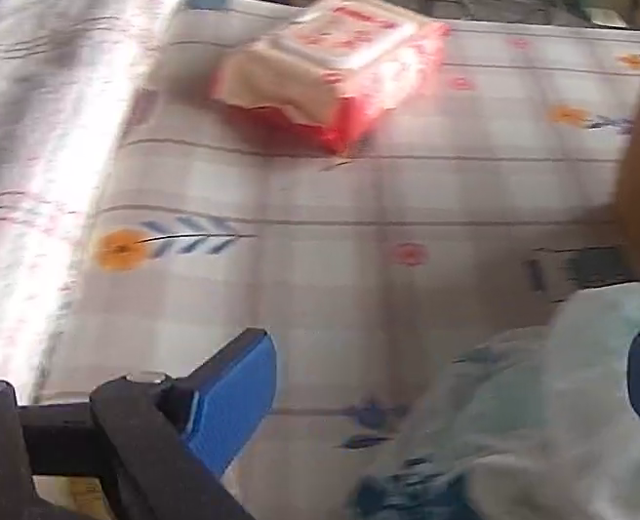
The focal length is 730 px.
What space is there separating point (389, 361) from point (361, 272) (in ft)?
0.224

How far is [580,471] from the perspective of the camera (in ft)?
0.780

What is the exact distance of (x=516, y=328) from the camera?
16.16 inches

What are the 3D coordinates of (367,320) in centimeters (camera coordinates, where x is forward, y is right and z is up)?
(41.6, 2.7, -3.5)

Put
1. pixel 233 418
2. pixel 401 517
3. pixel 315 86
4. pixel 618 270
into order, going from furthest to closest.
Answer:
pixel 315 86
pixel 618 270
pixel 401 517
pixel 233 418

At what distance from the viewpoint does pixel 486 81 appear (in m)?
0.612

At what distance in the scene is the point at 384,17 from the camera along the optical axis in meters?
0.578

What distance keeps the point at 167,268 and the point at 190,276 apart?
0.050ft

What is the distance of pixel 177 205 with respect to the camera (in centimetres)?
47.5

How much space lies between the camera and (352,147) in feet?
1.753

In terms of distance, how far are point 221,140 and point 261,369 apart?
1.370ft

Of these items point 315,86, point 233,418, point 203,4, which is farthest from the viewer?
point 203,4

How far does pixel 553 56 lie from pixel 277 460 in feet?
1.585

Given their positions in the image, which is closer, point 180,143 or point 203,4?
point 180,143

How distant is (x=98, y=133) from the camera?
466mm

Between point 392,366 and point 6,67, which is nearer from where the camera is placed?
point 392,366

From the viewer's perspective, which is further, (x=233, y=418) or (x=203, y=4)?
(x=203, y=4)

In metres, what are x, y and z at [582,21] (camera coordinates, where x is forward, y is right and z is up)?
(1.715, 0.670, 0.611)

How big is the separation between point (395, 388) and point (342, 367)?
1.22 inches

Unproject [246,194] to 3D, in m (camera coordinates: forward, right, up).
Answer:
(0.494, -0.051, 0.044)

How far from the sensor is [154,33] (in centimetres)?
59.9

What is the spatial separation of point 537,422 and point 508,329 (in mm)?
127

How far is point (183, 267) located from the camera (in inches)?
17.26
